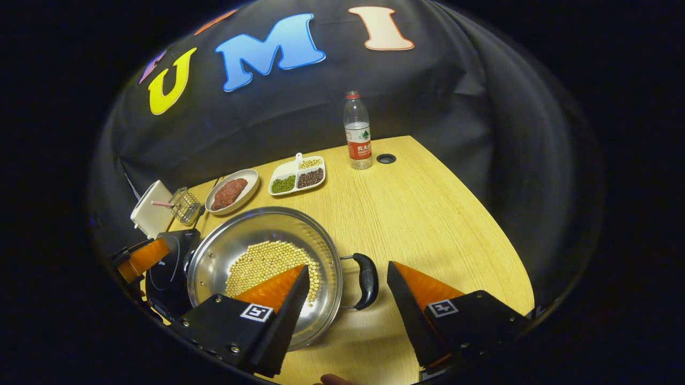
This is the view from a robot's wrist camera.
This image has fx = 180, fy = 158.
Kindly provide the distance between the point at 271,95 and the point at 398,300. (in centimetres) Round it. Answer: 60 cm.
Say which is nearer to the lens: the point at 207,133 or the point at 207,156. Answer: The point at 207,133.
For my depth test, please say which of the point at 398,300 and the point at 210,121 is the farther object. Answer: The point at 210,121.
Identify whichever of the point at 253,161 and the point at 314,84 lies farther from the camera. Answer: The point at 253,161.
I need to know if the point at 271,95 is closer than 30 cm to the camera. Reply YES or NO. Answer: NO.
